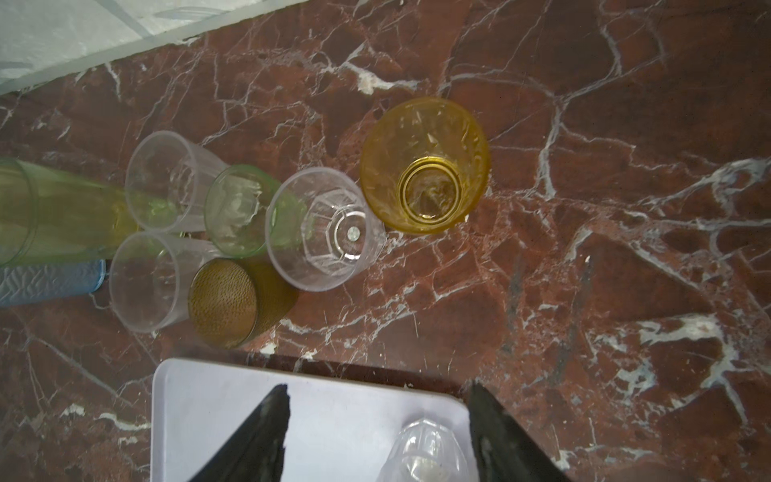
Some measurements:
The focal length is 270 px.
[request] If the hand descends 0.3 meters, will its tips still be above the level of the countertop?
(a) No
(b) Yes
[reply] (a) No
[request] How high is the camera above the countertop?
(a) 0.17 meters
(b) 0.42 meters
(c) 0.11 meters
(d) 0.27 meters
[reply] (d) 0.27 meters
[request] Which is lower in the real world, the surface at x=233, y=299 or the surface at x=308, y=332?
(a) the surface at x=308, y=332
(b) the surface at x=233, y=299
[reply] (a) the surface at x=308, y=332
